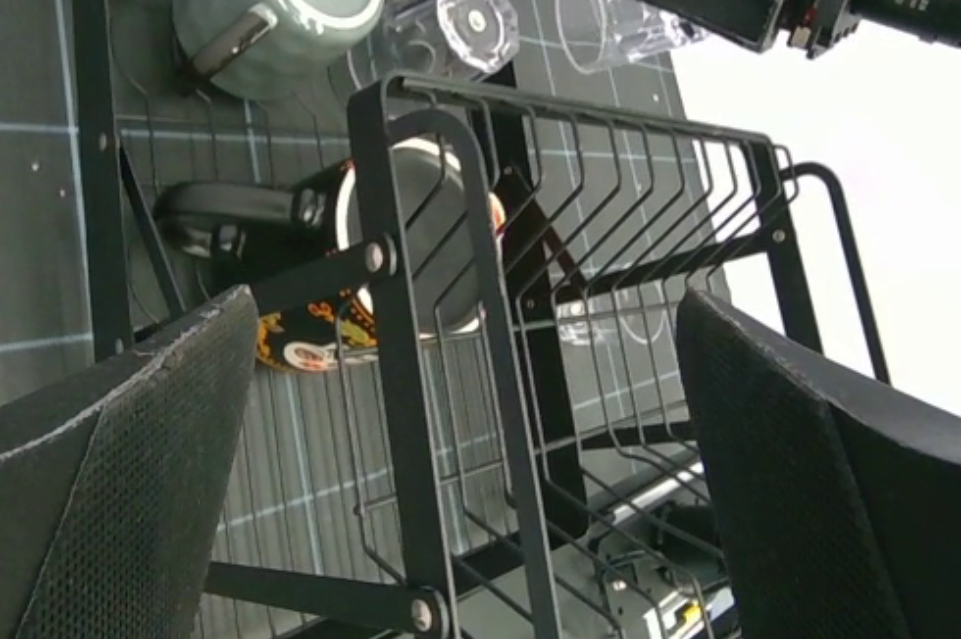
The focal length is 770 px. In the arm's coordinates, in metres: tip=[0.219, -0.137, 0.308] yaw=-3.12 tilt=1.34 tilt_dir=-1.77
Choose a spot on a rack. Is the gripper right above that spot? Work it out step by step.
Rack: at (477, 500)
Where the gripper would land: (23, 425)
Gap right in the picture ≈ 0.288 m
Gap up in the picture ≈ -0.028 m
Picture right, in the arm's axes = (cos(yaw), sin(yaw)) = (cos(-3.12), sin(-3.12)) = (-1.000, -0.022)
Picture up, in the arm's axes = (-sin(yaw), cos(yaw)) = (0.022, -1.000)
Move = gap right · picture right + gap up · picture up = 0.288 · (-1.000, -0.022) + (-0.028) · (0.022, -1.000) = (-0.289, 0.022) m
Target = tip + move = (0.219, -0.137) + (-0.289, 0.022) = (-0.070, -0.115) m
Distance to move = √((-0.289)² + 0.022²) = 0.290 m
Lined up (within 0.02 m)? 0.290 ≥ 0.02, so no
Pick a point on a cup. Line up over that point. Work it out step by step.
Cup: at (608, 30)
Where the gripper would land: (23, 425)
Gap right in the picture ≈ 0.188 m
Gap up in the picture ≈ 0.201 m
Picture right, in the arm's axes = (cos(yaw), sin(yaw)) = (cos(-3.12), sin(-3.12)) = (-1.000, -0.022)
Picture up, in the arm's axes = (-sin(yaw), cos(yaw)) = (0.022, -1.000)
Move = gap right · picture right + gap up · picture up = 0.188 · (-1.000, -0.022) + 0.201 · (0.022, -1.000) = (-0.184, -0.205) m
Target = tip + move = (0.219, -0.137) + (-0.184, -0.205) = (0.035, -0.342) m
Distance to move = √((-0.184)² + (-0.205)²) = 0.275 m
Lined up before moving (within 0.02 m)? 0.275 ≥ 0.02, so no
